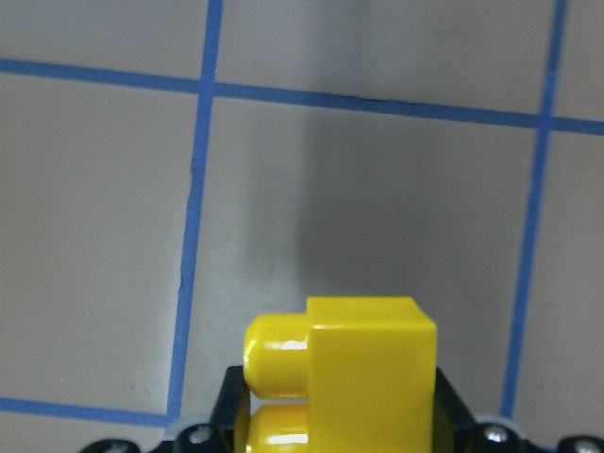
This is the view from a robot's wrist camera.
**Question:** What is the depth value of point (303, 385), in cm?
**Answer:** approximately 13.2 centimetres

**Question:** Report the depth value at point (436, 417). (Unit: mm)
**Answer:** approximately 134 millimetres

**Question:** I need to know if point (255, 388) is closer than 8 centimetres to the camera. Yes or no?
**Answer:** no

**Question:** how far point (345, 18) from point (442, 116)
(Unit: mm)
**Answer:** approximately 96 millimetres

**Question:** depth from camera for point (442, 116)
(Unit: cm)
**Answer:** approximately 30.7 centimetres

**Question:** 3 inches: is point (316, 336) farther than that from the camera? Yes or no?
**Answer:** yes

